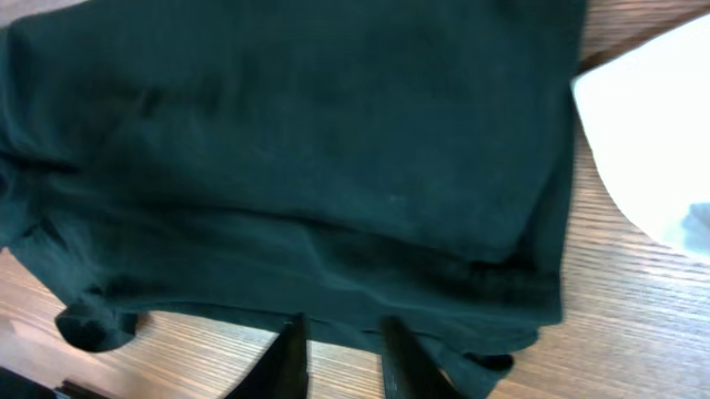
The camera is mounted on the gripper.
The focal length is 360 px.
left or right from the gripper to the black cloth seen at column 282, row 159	left
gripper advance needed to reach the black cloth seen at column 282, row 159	124 mm
